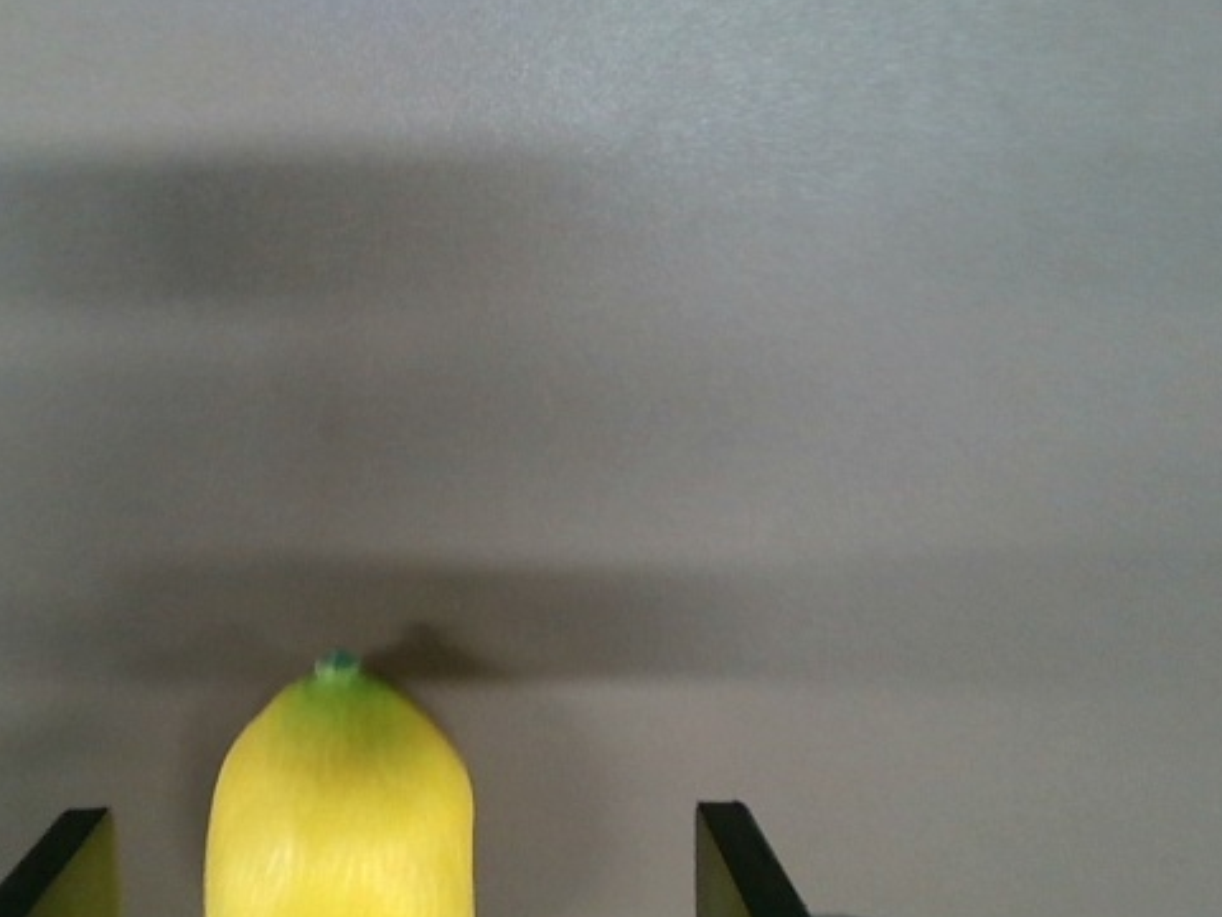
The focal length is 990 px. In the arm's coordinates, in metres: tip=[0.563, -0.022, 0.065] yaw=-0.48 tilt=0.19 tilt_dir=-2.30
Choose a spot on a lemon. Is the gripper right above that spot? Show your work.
Lemon: at (341, 826)
Going straight down, the gripper lands at: (438, 629)
Error right in the image ≈ -0.017 m
Error up in the image ≈ -0.022 m
Image right, in the arm's axes = (cos(yaw), sin(yaw)) = (cos(-0.48), sin(-0.48)) = (0.887, -0.462)
Image up, in the arm's axes = (-sin(yaw), cos(yaw)) = (0.462, 0.887)
Move = error right × image right + error up × image up = -0.017 × (0.887, -0.462) + (-0.022) × (0.462, 0.887) = (-0.025, -0.012) m
Goal = tip + move = (0.563, -0.022) + (-0.025, -0.012) = (0.538, -0.034) m
Distance to move = √((-0.025)² + (-0.012)²) = 0.028 m
Lined up (within 0.02 m)? 0.028 ≥ 0.02, so no
